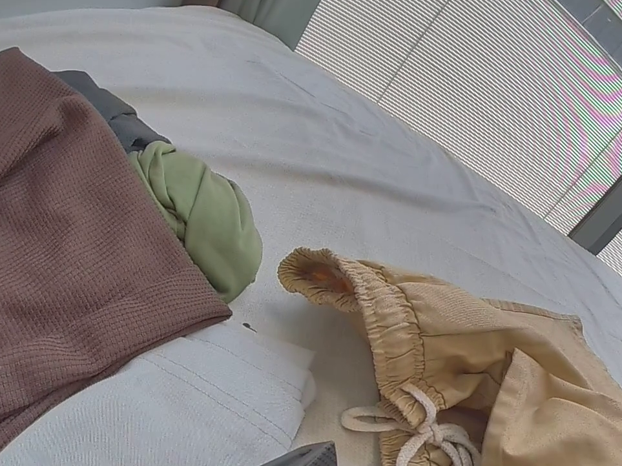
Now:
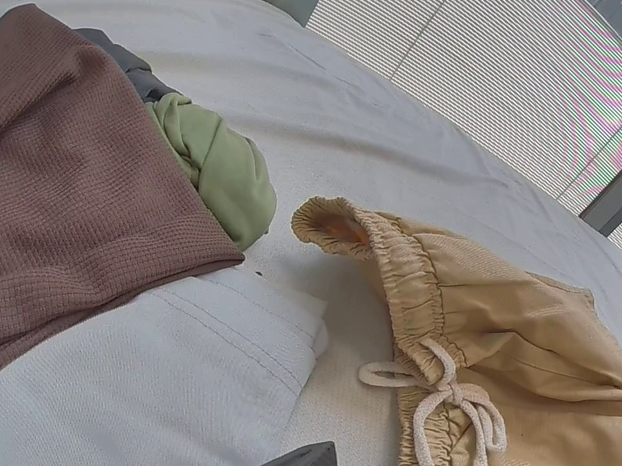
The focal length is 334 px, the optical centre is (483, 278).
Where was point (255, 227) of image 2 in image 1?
[241, 278]
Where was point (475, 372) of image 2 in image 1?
[455, 411]
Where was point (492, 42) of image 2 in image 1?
[480, 62]
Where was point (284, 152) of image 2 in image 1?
[270, 191]
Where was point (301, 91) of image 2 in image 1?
[288, 122]
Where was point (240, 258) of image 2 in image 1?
[228, 313]
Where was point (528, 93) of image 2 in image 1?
[516, 112]
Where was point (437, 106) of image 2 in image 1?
[427, 126]
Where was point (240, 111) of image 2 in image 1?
[226, 149]
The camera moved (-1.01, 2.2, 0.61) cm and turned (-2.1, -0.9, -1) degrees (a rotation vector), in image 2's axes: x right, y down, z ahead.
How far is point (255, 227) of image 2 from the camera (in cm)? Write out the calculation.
In image 1: (241, 278)
Lens distortion: too large to triangulate
Depth by eye ~ 18.0 cm
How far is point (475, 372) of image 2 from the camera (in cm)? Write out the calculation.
In image 1: (455, 411)
Lens distortion: too large to triangulate
Depth by eye ~ 21.1 cm
